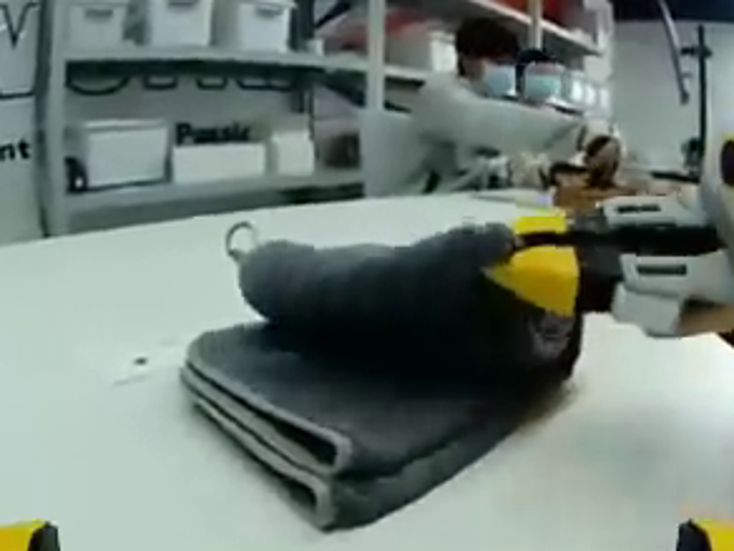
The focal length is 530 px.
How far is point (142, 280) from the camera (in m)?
0.551
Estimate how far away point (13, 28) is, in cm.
183.3
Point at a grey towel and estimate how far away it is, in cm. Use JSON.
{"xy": [395, 366], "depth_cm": 29.5}
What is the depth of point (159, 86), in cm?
241.4
